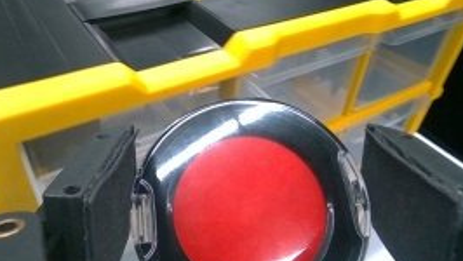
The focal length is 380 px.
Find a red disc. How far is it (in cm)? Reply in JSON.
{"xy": [249, 213], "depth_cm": 8.0}
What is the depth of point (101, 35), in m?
0.204
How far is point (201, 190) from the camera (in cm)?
8.1
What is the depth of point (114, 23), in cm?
22.0
